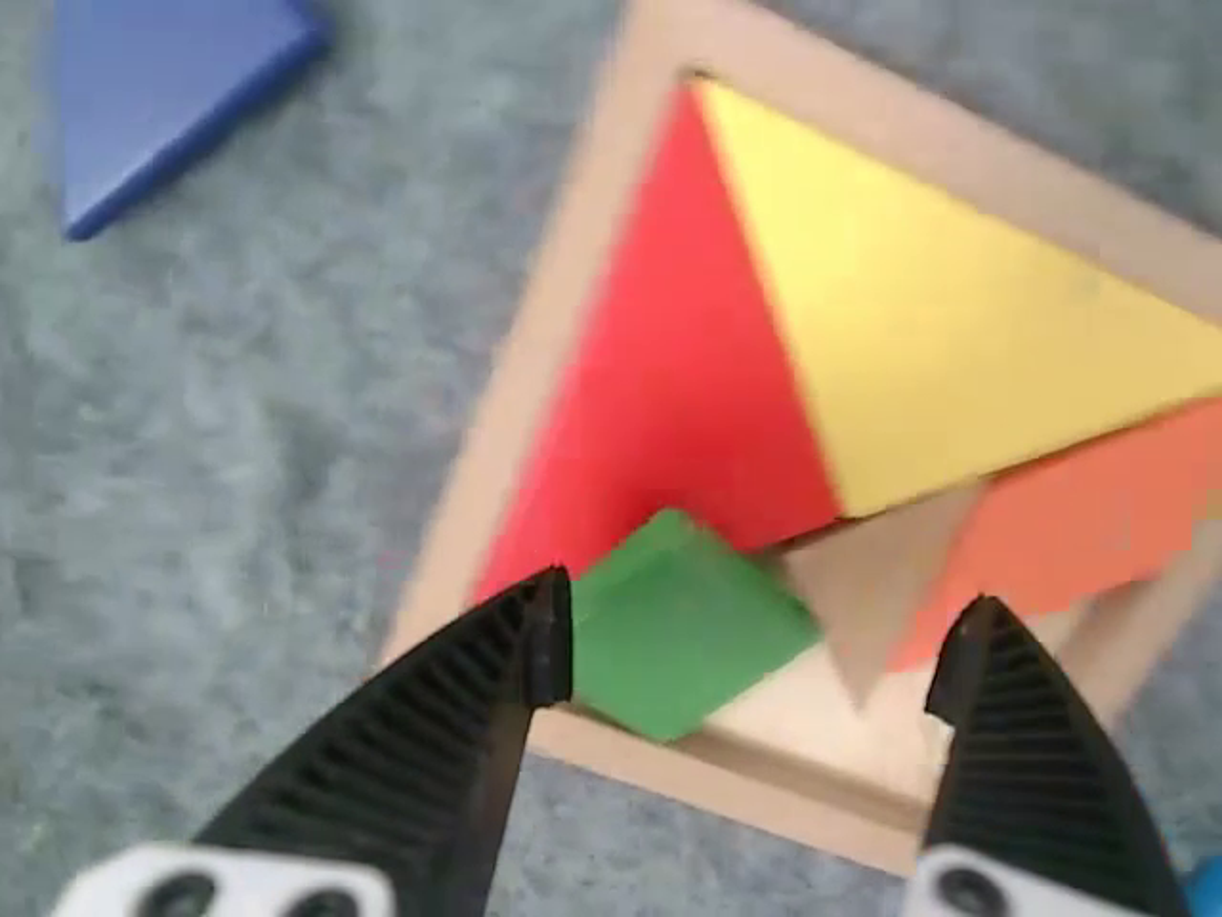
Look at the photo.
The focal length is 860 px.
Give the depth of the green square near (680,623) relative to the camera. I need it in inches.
About 5.3 inches
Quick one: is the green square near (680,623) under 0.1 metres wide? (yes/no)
Yes
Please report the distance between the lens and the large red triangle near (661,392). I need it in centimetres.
About 13.0 centimetres
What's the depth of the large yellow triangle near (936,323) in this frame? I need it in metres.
About 0.127 metres
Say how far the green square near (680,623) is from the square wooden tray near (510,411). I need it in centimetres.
About 4.2 centimetres
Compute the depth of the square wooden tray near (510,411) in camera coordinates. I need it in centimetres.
About 13.1 centimetres
